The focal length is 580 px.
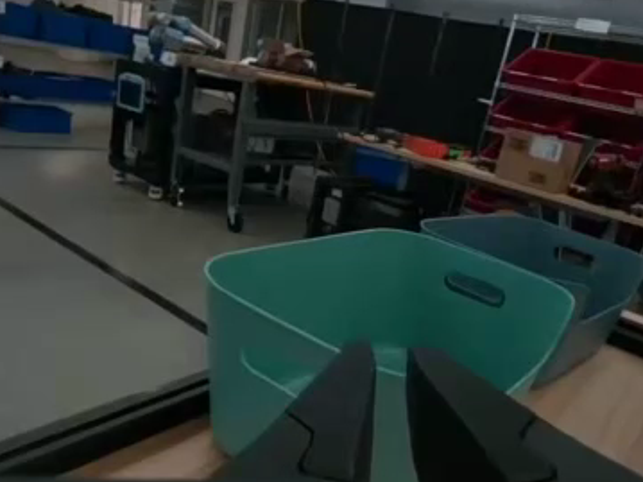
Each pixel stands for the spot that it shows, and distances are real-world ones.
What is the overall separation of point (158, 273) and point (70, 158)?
2.47 m

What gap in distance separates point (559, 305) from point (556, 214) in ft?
8.68

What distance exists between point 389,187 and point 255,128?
37.76 inches

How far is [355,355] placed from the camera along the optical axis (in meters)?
0.10

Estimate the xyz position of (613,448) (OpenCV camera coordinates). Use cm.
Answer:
(24.6, 17.5, 46.6)

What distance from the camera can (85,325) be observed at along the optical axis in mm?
2246

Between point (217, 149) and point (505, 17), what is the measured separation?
8.925ft

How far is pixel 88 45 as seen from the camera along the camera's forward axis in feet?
17.43

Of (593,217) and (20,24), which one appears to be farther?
(20,24)

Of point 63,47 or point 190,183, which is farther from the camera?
point 63,47

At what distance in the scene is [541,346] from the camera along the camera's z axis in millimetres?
454

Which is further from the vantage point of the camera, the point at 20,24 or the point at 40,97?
the point at 40,97

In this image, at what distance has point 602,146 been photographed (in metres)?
3.54

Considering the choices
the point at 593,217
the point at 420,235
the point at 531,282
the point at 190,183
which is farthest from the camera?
the point at 190,183

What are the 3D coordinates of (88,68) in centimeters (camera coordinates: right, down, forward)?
(-216.2, -159.4, 557.2)

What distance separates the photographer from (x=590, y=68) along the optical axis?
3828mm

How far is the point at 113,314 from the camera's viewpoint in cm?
237.2

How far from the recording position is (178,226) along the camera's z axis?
3668 mm

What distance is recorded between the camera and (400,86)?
15.019ft

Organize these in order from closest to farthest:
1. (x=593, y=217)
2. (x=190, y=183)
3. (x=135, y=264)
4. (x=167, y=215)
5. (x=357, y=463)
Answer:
1. (x=357, y=463)
2. (x=593, y=217)
3. (x=135, y=264)
4. (x=167, y=215)
5. (x=190, y=183)

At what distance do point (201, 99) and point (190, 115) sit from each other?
18.2 cm

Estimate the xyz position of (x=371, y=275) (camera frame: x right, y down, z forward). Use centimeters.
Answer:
(4.7, 3.2, 53.3)

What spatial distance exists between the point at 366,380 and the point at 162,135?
13.947ft
